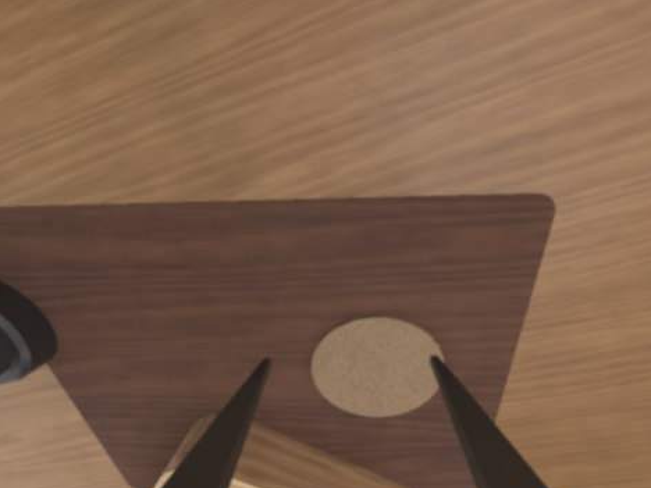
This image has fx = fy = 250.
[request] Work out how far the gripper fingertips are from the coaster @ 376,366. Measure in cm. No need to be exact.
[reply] It's 7 centimeters.
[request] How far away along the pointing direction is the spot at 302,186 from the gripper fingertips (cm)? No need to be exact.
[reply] 5 centimeters ahead.
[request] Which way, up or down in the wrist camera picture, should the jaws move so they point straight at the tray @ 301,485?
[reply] Down, in its own frame.
